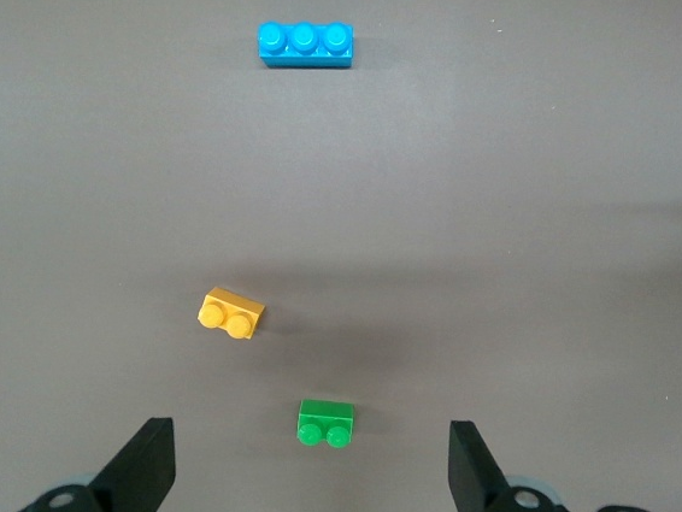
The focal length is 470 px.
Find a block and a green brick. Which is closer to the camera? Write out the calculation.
Block: pixel (304, 43), depth ~ 45.6 cm
Green brick: pixel (324, 421), depth ~ 53.2 cm
Depths: 45.6 < 53.2
Answer: block
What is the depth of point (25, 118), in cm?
51.0
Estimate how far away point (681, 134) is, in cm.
51.7
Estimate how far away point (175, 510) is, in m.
0.596
